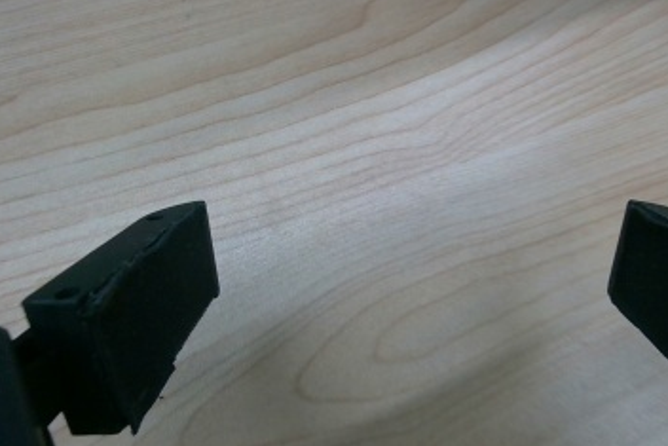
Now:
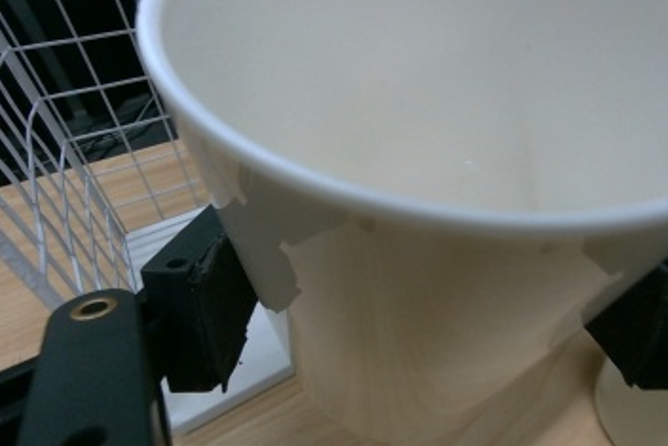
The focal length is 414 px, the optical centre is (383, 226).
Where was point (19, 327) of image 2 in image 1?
out of view
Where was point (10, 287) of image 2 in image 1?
out of view
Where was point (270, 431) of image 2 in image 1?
out of view
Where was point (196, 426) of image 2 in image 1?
out of view
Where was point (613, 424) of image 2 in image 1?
out of view
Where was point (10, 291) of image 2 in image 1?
out of view
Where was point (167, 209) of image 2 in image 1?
out of view
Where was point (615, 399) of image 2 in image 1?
out of view
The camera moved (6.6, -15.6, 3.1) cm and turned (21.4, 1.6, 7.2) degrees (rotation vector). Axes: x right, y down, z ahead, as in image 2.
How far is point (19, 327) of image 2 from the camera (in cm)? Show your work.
Same point in image 1: out of view, so can't triangulate
Depth by eye: about 24.2 cm
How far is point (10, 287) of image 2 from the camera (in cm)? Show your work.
Same point in image 1: out of view, so can't triangulate
Depth by eye: about 26.5 cm
